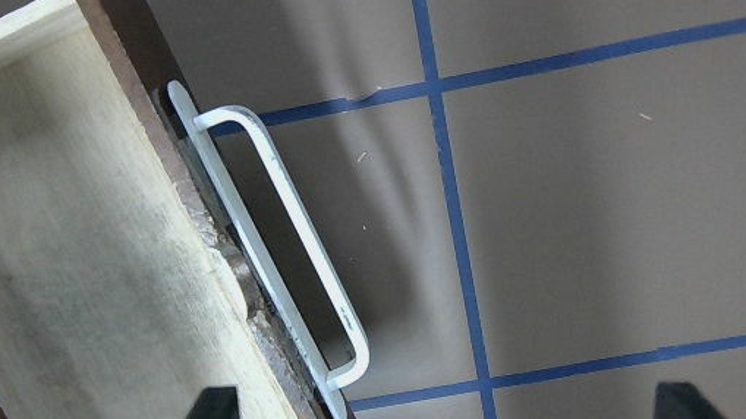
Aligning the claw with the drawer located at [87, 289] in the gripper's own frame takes 19.6 centimeters to the left and 4.5 centimeters down.
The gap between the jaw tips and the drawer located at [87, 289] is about 30.4 centimeters.
